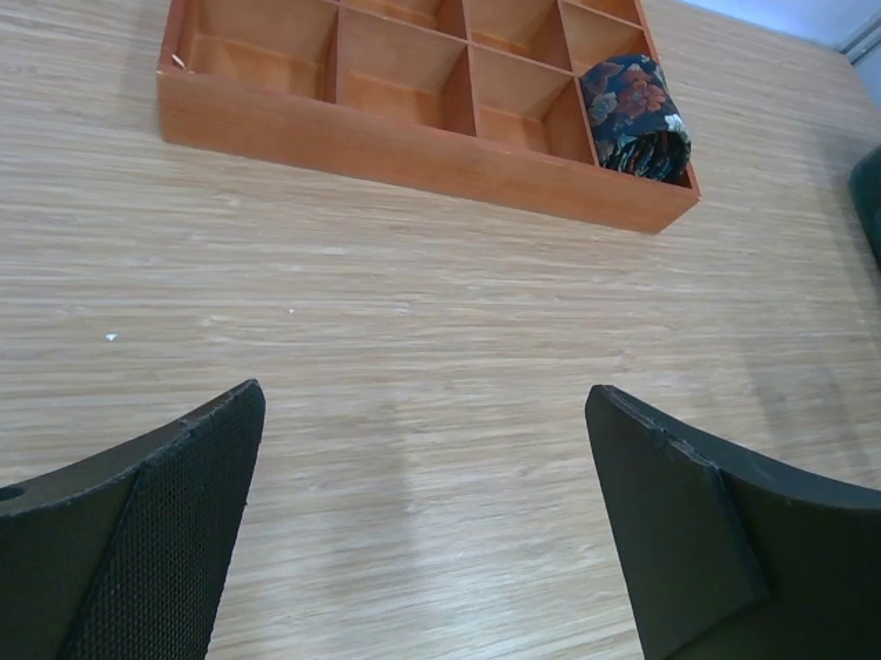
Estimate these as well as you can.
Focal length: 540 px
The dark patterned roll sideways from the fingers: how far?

0.132 metres to the right.

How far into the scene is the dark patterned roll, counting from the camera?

~0.342 metres.

